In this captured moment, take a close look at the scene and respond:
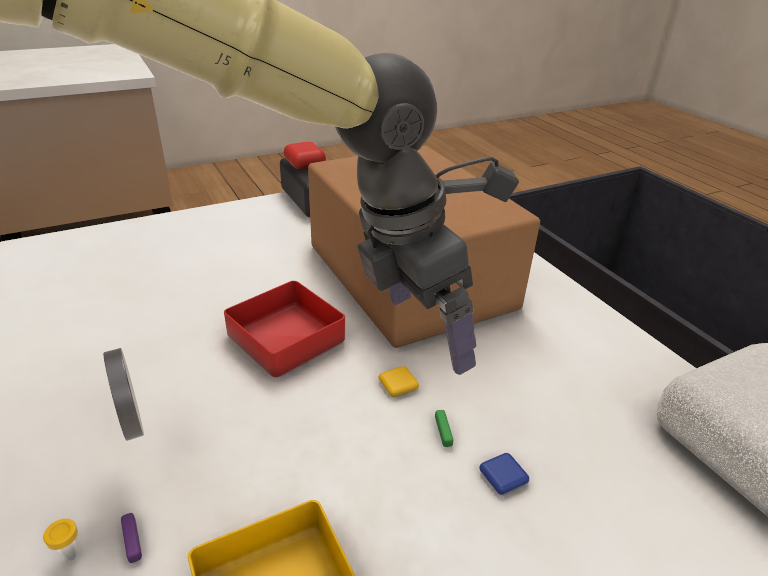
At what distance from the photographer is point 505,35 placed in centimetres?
407.8

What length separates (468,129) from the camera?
13.938 feet

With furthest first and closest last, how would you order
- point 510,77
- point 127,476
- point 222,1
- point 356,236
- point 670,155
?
point 510,77 → point 670,155 → point 356,236 → point 127,476 → point 222,1

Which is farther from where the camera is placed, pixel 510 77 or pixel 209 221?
pixel 510 77

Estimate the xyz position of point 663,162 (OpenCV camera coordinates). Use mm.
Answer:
(1858, -834, 3824)

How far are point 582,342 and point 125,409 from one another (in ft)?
2.257

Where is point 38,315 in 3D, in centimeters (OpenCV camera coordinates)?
(-57.3, 4.6, 95.3)

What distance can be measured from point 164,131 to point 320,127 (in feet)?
3.201

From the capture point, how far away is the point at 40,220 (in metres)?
2.434

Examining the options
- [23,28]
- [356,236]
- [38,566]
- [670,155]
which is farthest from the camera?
[670,155]

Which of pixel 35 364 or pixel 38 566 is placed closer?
pixel 38 566

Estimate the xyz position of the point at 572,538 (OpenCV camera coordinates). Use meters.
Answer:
(0.213, 0.283, 0.649)

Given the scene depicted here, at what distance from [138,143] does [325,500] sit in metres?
2.207

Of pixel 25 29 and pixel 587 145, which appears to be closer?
pixel 25 29

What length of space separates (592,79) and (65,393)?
4.784m

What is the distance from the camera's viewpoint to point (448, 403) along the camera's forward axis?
81.7 cm

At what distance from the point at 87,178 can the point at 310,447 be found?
7.074 ft

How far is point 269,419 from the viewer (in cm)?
78.1

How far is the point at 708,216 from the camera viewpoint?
2.014 m

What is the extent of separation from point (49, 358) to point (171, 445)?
281 mm

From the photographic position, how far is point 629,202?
7.527ft

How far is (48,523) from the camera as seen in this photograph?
2.111 feet

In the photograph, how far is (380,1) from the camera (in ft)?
11.611
